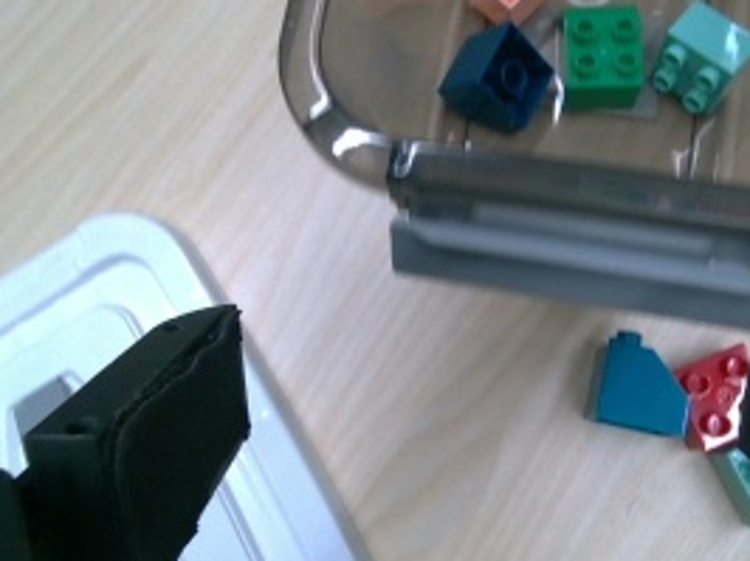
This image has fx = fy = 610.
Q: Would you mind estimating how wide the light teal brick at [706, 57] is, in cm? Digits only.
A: 3.0
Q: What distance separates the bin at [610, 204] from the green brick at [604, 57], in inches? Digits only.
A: 5.9
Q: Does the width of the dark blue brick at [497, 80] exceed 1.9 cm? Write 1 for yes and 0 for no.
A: 1
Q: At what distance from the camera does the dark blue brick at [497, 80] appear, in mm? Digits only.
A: 256
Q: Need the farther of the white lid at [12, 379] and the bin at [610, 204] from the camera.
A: white lid
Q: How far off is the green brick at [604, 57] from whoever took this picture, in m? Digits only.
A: 0.255
